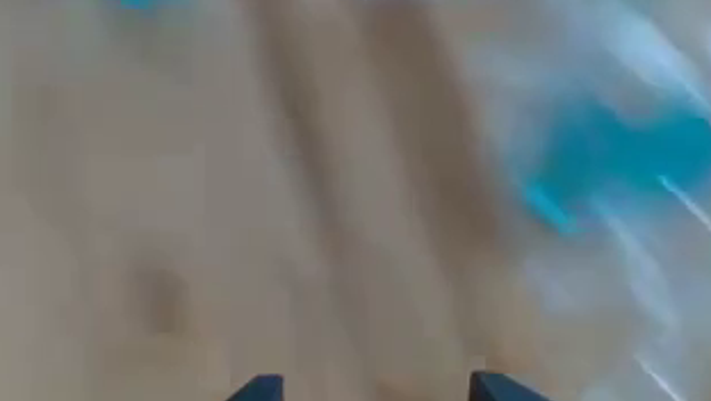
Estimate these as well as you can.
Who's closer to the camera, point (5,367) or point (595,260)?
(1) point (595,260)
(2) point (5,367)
2
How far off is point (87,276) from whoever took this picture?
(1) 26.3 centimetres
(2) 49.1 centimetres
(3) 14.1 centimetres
1
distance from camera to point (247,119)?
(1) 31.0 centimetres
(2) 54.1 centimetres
1
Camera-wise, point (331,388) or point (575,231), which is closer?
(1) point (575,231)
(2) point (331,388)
2
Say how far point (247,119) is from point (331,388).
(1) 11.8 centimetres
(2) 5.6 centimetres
1
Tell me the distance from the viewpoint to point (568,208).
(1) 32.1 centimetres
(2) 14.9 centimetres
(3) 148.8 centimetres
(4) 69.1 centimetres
1
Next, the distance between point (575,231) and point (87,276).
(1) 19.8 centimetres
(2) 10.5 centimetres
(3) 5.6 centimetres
1
